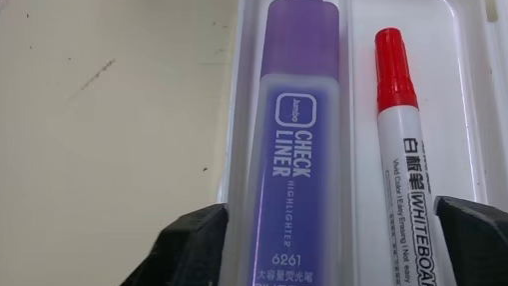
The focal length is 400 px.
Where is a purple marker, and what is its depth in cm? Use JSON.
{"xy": [291, 250], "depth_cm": 10.8}
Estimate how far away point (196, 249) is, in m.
0.076
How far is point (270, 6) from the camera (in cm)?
13.7
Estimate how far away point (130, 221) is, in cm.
12.6
